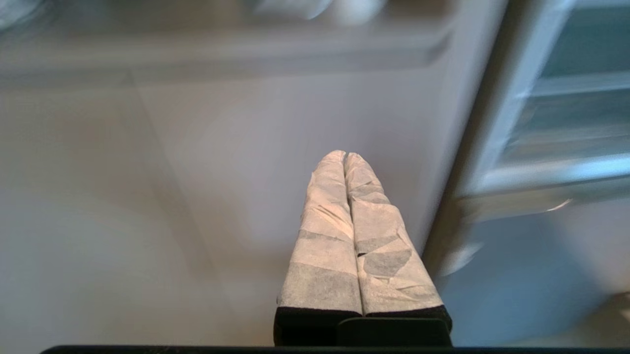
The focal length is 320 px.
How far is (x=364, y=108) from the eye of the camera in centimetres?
51.3

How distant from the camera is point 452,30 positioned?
1.442 feet

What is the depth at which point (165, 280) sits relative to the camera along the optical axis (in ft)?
2.541

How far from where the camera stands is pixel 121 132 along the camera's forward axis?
489 millimetres

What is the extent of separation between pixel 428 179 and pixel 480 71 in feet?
0.758

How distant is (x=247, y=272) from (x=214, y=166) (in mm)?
347

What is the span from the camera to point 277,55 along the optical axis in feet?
1.424

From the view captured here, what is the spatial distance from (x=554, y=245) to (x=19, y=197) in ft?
3.484

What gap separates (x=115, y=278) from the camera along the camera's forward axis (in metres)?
0.741

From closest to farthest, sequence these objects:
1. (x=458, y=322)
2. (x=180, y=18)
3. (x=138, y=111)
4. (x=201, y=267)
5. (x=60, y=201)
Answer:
(x=180, y=18), (x=138, y=111), (x=60, y=201), (x=201, y=267), (x=458, y=322)

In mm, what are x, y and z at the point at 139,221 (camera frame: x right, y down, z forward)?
(-331, 83, 627)

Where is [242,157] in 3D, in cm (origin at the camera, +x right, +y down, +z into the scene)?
(-11.7, -3.6, 54.9)

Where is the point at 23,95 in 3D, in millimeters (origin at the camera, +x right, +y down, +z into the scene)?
(-379, -110, 433)

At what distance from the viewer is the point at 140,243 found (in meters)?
0.671

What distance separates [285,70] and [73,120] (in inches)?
12.21

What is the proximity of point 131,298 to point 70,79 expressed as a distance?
23.21 inches

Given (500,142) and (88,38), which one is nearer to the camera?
(88,38)

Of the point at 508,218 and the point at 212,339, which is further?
the point at 212,339

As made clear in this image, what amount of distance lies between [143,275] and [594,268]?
3.708 ft

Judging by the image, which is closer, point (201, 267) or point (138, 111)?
point (138, 111)

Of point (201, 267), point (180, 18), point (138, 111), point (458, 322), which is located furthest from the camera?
point (458, 322)

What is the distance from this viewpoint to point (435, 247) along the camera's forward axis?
83.0 cm

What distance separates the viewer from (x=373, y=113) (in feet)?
1.711
